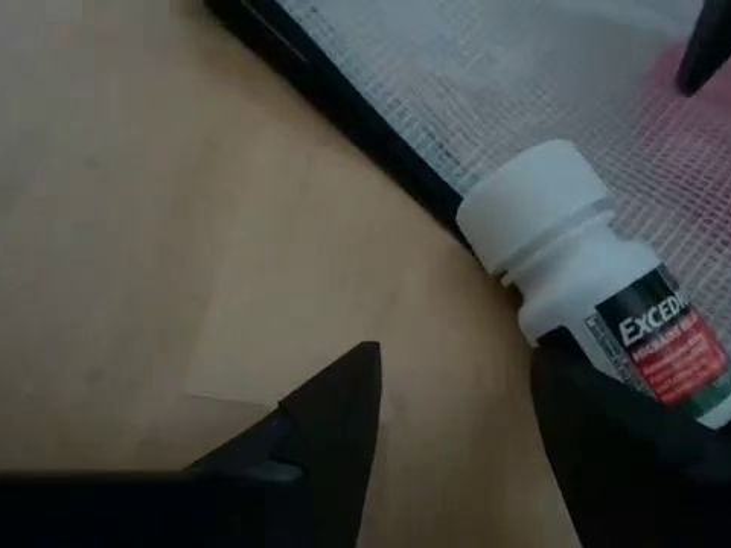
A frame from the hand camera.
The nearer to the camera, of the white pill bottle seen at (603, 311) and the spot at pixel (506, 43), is the white pill bottle seen at (603, 311).
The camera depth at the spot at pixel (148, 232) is 10.5 cm.
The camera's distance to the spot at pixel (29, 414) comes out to 8.6 cm.
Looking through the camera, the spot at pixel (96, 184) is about 10.6 cm away.
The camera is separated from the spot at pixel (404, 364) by 10.5 cm.
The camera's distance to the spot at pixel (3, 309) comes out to 9.2 cm.
